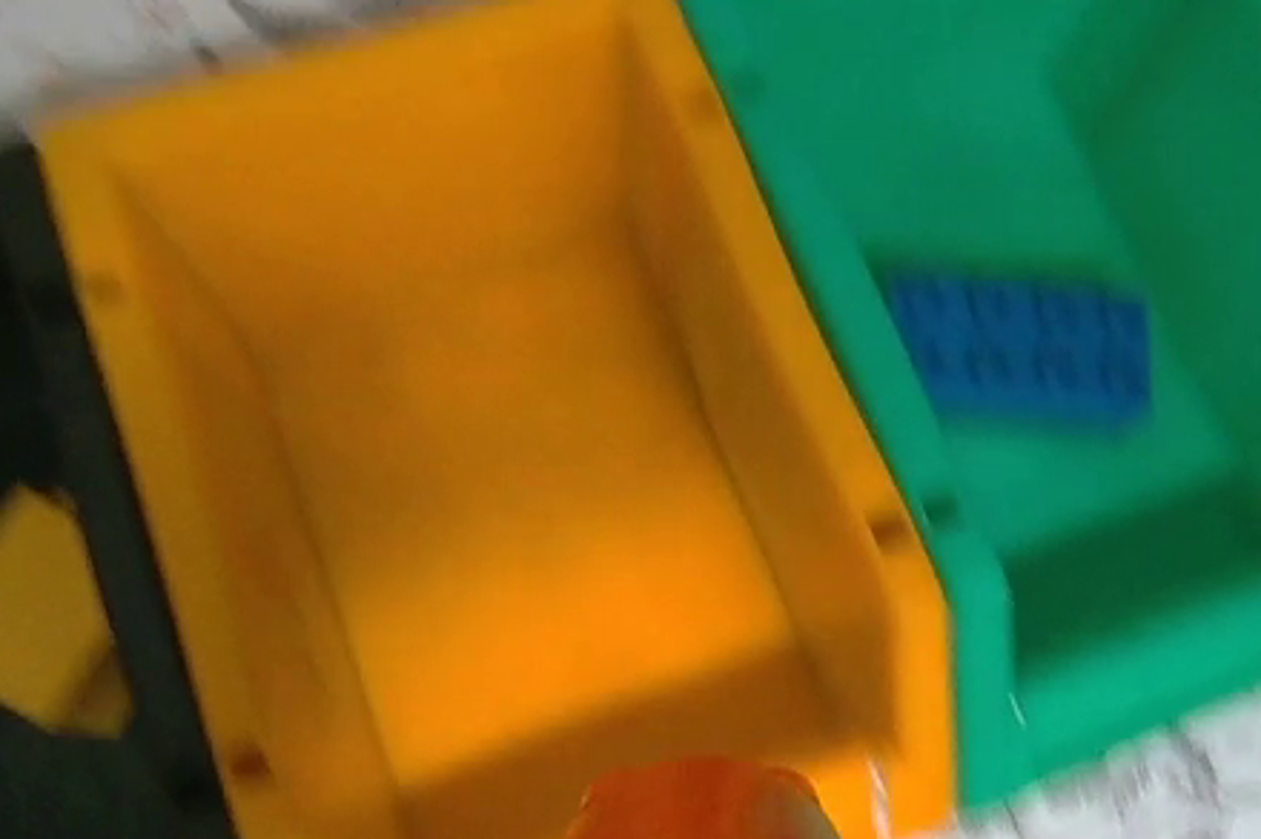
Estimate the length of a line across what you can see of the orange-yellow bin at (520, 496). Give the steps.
Physical span: about 11.9 cm
Opposite edges: (167, 576), (837, 377)
Apparent span = sqrt((837 - 167)^2 + (576 - 377)^2) = 699 px
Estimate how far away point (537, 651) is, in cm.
25.9
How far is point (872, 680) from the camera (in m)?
0.21
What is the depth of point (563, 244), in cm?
27.8
